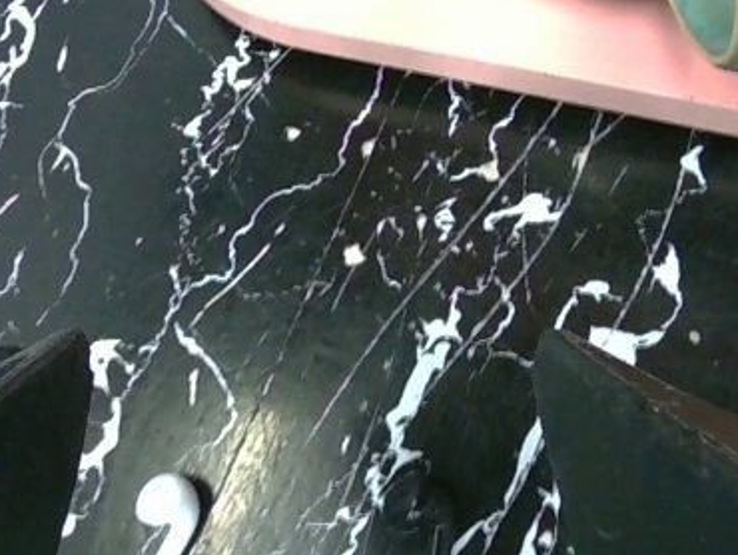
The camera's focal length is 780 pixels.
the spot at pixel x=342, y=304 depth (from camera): 24.2 cm.
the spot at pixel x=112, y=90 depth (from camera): 28.0 cm.
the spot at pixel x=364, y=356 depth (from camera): 23.6 cm.
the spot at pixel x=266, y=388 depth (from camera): 23.9 cm.
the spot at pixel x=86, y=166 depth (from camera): 27.4 cm.
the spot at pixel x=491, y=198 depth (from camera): 24.1 cm.
